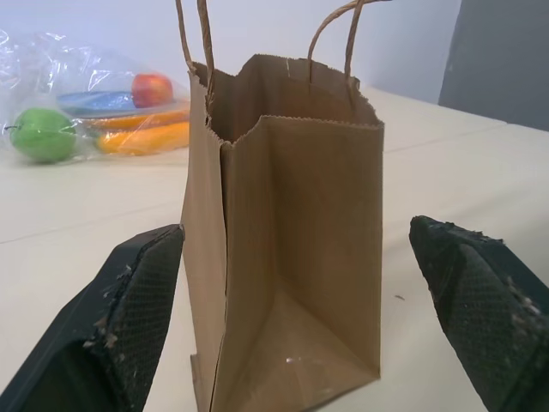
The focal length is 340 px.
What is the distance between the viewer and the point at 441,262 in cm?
8.3

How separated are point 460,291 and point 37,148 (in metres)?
0.545

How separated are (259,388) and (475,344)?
13.3 centimetres

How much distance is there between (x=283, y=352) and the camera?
19.5 cm

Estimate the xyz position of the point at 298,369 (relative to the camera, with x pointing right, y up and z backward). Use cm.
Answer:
(1.2, -9.3, -19.2)

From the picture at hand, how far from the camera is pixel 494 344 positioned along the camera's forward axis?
66 millimetres

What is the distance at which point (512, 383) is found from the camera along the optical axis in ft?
0.205

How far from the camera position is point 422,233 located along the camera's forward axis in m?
0.093

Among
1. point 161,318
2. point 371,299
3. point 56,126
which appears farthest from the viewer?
point 56,126

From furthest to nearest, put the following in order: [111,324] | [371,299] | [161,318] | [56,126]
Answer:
[56,126], [371,299], [161,318], [111,324]

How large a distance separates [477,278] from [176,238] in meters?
0.074

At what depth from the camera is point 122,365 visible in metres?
0.061

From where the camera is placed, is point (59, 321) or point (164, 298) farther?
point (164, 298)

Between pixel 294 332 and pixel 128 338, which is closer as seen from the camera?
pixel 128 338

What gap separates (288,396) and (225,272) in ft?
0.303

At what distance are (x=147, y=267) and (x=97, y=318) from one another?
0.017 m

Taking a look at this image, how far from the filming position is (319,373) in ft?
0.633

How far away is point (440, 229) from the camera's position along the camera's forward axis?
8.6cm

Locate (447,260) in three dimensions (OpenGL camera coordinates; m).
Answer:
(0.041, -0.013, -0.080)

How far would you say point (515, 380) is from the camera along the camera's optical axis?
0.062 meters

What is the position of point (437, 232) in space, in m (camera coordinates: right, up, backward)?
(0.041, -0.007, -0.087)

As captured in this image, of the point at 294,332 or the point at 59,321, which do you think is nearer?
the point at 59,321

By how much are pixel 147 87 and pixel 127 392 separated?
58.2 centimetres
